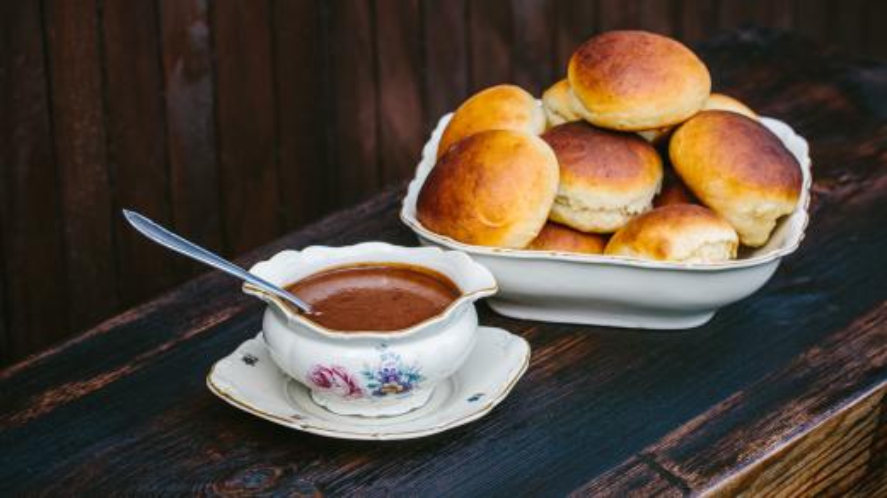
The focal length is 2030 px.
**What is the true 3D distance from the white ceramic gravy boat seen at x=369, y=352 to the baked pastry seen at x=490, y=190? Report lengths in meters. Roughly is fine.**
I'd say 0.2 m.

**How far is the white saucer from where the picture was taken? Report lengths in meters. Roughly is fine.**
It's about 1.1 m away.

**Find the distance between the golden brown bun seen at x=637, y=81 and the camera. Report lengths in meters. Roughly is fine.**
It's about 1.3 m away.

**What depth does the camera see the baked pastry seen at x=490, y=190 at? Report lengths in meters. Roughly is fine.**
1.2 m, roughly.

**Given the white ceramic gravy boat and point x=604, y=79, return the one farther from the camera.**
Looks like point x=604, y=79.

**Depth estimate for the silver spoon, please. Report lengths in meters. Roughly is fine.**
Somewhere near 1.1 m.

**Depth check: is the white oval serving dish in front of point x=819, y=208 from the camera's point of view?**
Yes

